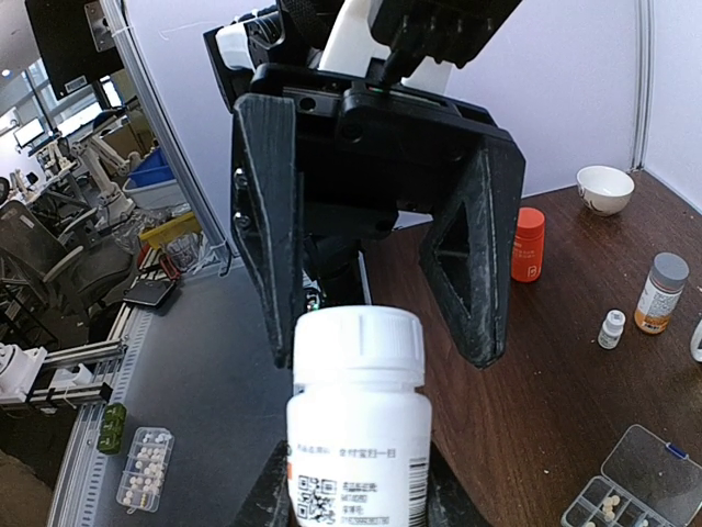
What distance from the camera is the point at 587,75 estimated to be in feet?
2.000

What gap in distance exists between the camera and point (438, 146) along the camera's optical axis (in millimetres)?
129

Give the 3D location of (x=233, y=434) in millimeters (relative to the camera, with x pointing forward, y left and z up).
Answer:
(456, 169, -239)

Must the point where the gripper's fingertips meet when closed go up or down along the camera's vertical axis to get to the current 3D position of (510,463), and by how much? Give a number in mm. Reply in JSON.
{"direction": "down", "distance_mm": 170}

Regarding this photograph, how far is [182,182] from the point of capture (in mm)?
670

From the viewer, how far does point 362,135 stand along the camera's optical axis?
0.405 ft

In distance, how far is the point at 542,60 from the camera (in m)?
0.592

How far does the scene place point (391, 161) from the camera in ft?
0.457

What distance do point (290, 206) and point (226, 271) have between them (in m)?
0.706

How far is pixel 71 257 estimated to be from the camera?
1362 mm

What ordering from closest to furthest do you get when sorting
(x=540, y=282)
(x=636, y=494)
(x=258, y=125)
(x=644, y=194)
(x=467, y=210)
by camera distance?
(x=258, y=125)
(x=467, y=210)
(x=636, y=494)
(x=540, y=282)
(x=644, y=194)

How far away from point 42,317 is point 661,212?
371.6 centimetres

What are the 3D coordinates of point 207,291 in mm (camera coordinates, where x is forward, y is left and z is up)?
(724, 305, -64)

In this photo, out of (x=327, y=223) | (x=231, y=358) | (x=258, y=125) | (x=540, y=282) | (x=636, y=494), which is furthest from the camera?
(x=231, y=358)

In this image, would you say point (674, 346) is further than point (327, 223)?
Yes

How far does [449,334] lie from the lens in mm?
507

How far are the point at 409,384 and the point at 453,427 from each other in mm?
385

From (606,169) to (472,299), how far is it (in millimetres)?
704

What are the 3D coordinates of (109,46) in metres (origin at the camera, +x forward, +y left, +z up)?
(0.570, 0.517, 0.447)

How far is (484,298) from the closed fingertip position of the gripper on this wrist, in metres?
0.061

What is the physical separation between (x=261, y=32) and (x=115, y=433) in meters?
0.587

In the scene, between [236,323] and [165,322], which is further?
[165,322]

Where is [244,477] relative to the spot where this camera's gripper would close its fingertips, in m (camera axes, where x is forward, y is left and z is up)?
(0.311, 0.144, -0.220)

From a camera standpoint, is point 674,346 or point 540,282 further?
point 540,282

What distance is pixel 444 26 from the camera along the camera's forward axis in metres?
0.087

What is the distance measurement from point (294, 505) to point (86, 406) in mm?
722

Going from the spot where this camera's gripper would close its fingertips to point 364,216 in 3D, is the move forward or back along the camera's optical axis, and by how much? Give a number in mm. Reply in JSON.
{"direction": "forward", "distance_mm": 66}
